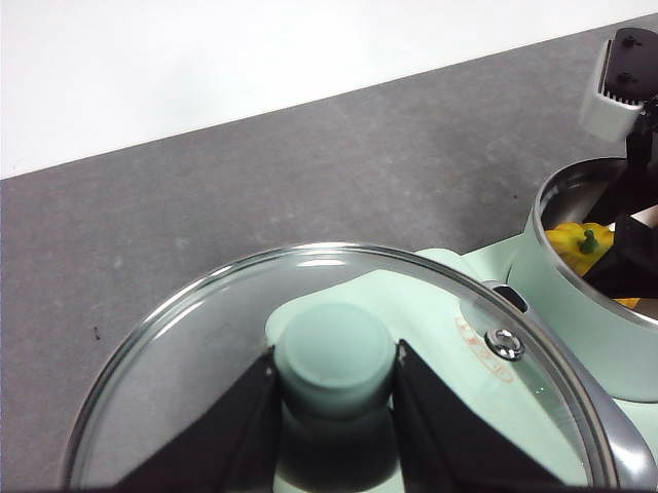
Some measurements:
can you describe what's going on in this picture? a clear glass lid with a metal rim is close to the camera, with dark gripper fingers around its knob. behind it is a pale green pot with something yellow inside, next to a flat mint green item on a dark grey surface. the background beyond is plain white.
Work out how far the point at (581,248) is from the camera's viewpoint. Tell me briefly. It's 32.9 cm away.
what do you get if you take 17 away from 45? 28
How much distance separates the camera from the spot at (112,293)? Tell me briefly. 45.2 cm.
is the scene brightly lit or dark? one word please bright
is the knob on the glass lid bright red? no, it's a muted green
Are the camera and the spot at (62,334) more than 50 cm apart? No
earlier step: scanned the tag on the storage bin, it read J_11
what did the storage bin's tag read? it read J_11
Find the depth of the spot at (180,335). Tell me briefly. Maybe 16.4 cm.
